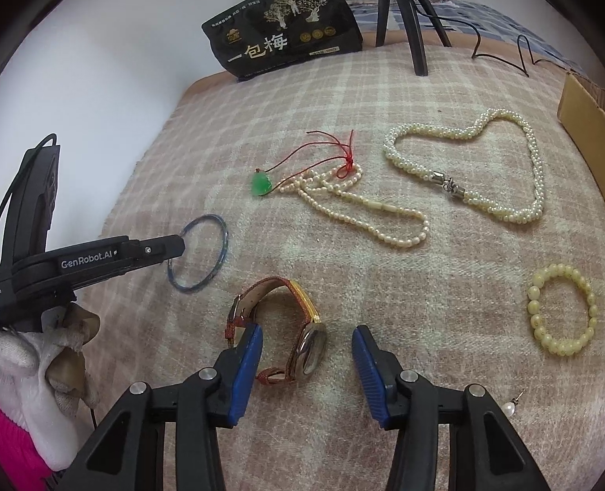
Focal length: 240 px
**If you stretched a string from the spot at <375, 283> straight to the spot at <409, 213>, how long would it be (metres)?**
About 0.047 metres, straight-line.

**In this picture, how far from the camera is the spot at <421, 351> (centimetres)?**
The spot at <421, 351> sits about 10.1 centimetres away.

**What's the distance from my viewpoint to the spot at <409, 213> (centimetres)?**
Depth: 13.3 centimetres.

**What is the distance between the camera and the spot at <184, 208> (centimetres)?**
Estimated at 22.7 centimetres.

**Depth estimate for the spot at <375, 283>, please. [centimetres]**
The depth is 12.6 centimetres.

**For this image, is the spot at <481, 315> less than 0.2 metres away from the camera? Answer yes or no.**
yes

